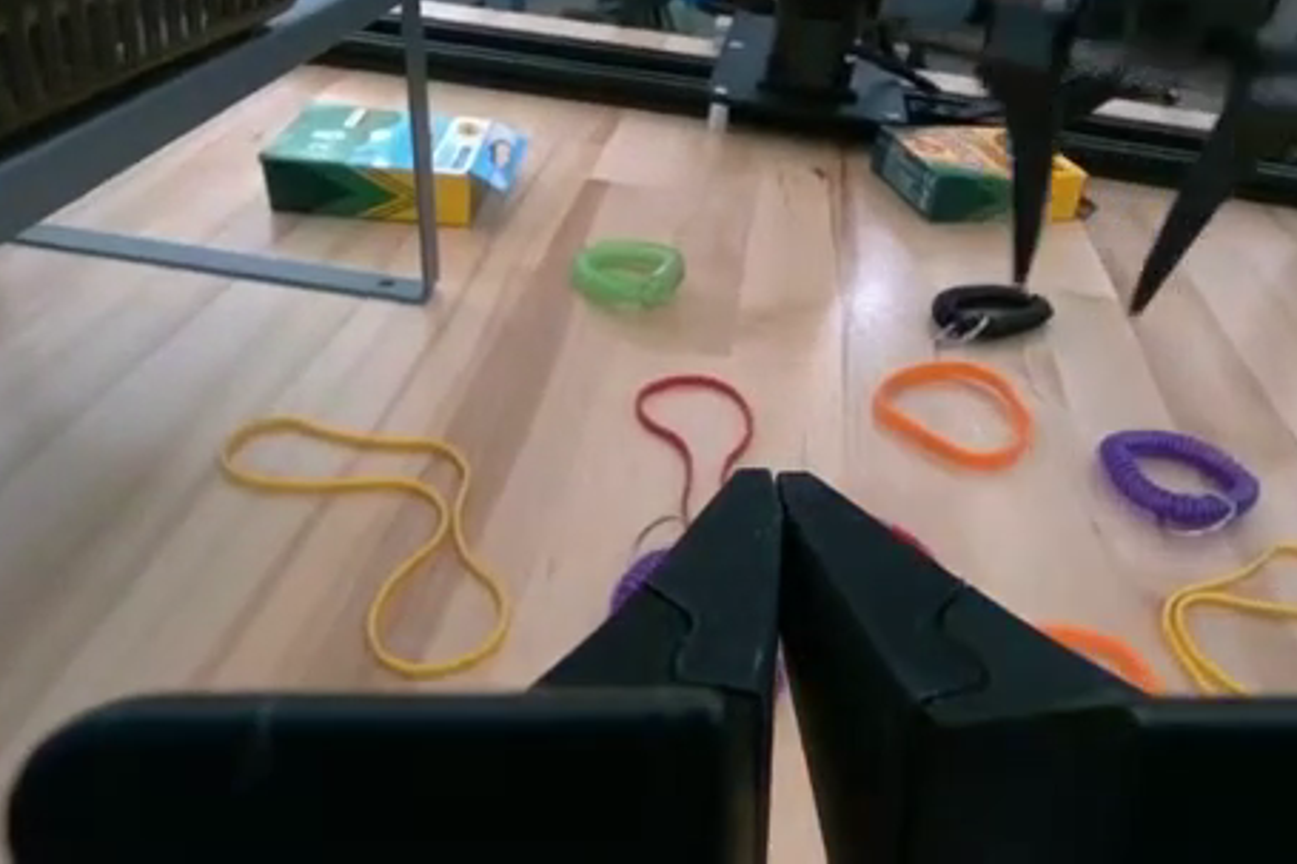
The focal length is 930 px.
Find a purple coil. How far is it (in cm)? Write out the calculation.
Pixel: (1190, 511)
Endpoints: (1119, 433), (1233, 519)
Span in the image = sqrt((1233 - 1119)^2 + (519 - 433)^2) = 143 px
Real span: about 4.8 cm
Distance = focal length * real span / span in the image = 930 * 4.8 / 143 = 31.2 cm
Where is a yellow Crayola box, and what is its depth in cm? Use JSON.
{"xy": [340, 152], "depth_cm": 43.2}
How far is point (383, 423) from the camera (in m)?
0.320
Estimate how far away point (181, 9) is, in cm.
19.0
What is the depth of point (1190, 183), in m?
0.302
